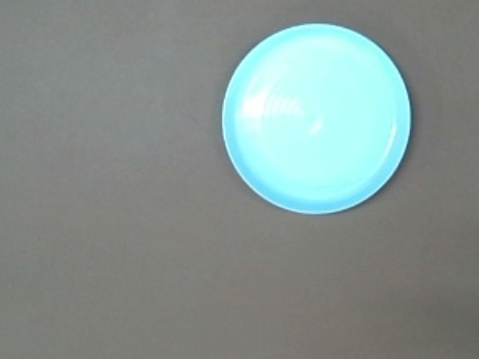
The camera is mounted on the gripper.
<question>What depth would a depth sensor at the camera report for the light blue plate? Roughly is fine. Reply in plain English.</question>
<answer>The light blue plate has a depth from the camera of 0.61 m.</answer>
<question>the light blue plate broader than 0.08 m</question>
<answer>yes</answer>
